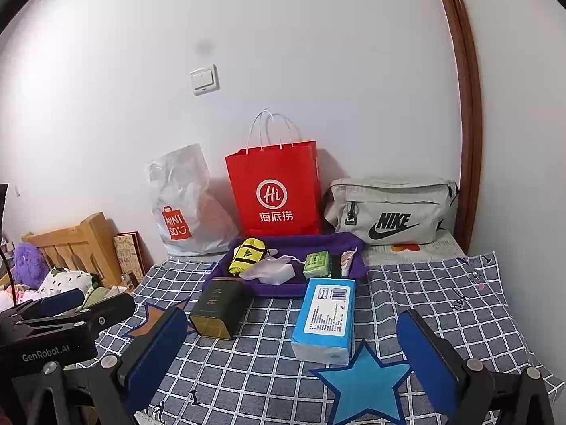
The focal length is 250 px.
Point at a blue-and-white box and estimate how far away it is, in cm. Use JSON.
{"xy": [323, 332], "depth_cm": 36.0}
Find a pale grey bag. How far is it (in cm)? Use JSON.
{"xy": [395, 211], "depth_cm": 60.3}
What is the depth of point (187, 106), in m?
0.67
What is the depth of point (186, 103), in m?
0.66
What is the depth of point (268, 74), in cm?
60.1
